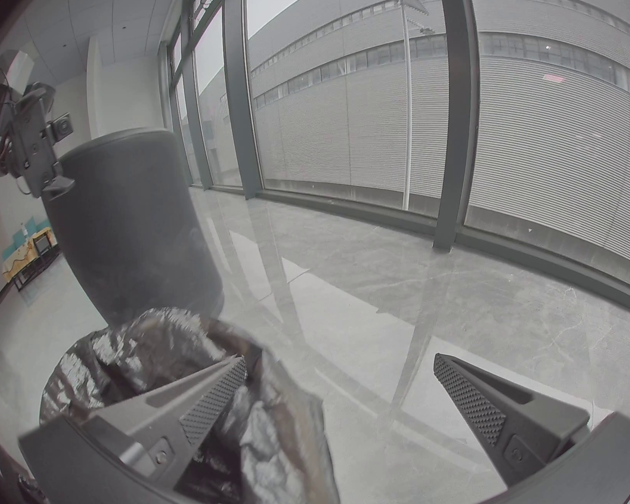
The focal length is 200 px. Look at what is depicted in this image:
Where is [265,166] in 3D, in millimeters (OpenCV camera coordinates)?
(-368, -617, 1391)

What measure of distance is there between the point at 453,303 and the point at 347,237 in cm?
43.8

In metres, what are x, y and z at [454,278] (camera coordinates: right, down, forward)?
(0.368, 0.070, 0.452)

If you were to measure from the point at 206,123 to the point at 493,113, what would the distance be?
8.026 ft

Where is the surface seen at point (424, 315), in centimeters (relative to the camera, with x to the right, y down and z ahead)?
(23.2, 13.5, 37.7)

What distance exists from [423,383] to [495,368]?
14.3 cm

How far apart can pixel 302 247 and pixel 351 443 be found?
0.59 metres

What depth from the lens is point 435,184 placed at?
2.088ft

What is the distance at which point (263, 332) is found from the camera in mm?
409

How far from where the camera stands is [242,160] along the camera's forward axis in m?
1.38

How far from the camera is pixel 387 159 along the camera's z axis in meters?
0.74

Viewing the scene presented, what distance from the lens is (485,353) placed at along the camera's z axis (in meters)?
0.27

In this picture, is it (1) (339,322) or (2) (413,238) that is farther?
(2) (413,238)

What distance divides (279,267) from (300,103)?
0.88 metres

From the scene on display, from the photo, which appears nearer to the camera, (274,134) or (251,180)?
(274,134)

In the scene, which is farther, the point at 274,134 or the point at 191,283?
the point at 274,134

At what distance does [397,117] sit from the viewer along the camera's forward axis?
62.3 centimetres

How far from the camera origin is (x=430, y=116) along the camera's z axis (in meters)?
0.54

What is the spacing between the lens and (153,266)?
11.95 inches

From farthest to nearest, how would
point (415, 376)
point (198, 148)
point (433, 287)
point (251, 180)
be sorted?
point (198, 148) → point (251, 180) → point (433, 287) → point (415, 376)

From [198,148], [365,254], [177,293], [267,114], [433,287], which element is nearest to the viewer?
[177,293]

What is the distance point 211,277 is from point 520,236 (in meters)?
0.92

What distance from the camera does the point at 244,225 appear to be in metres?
1.01
